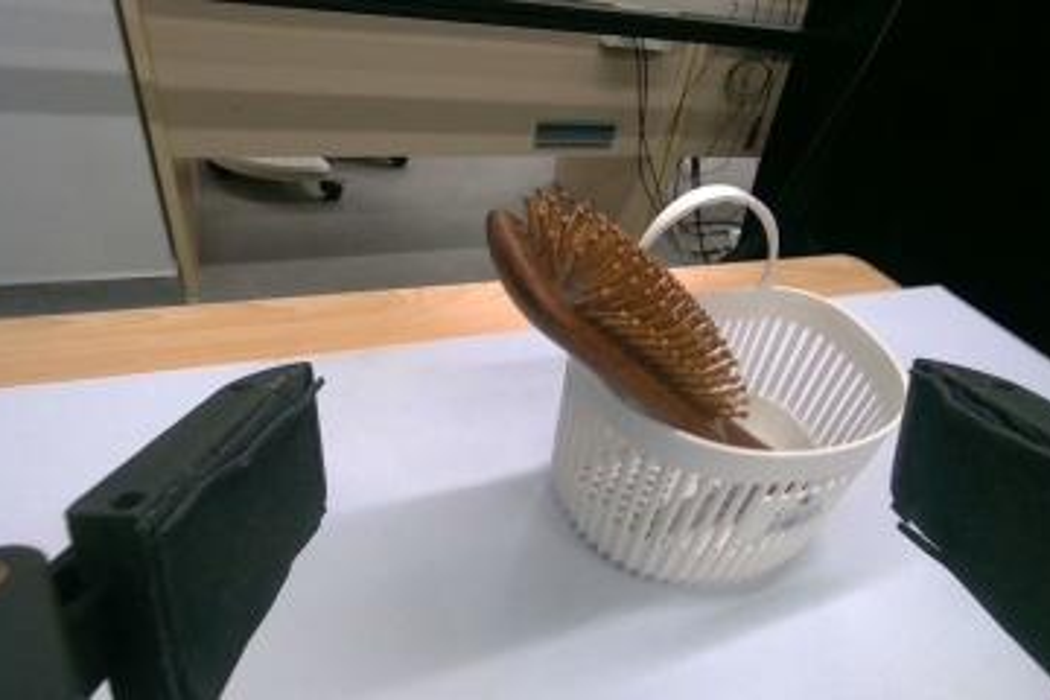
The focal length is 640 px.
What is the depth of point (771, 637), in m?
0.289
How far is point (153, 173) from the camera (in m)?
1.224
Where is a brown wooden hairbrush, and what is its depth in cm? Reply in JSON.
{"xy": [593, 290], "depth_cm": 20.9}
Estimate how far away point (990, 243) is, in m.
1.303
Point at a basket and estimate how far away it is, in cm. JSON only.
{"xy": [695, 508], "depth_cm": 26.3}
